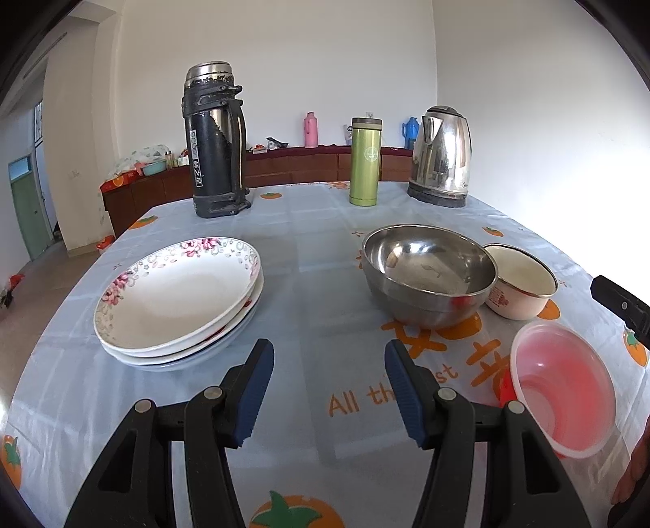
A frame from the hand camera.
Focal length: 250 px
From the viewpoint of this photo, the surface at (341, 226) is 0.403 metres away.
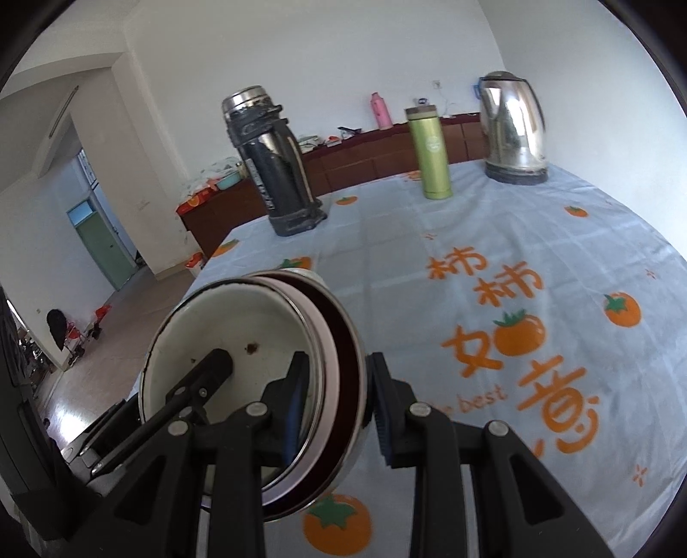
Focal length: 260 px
From the viewpoint of this photo, the surface at (532, 407) is 0.146 metres away.
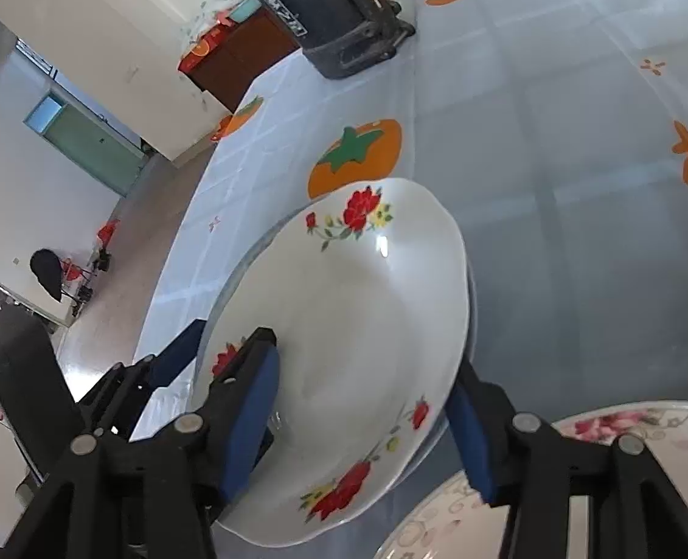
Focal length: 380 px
From the viewpoint of this photo, the surface at (234, 93) is 2.306 metres away.
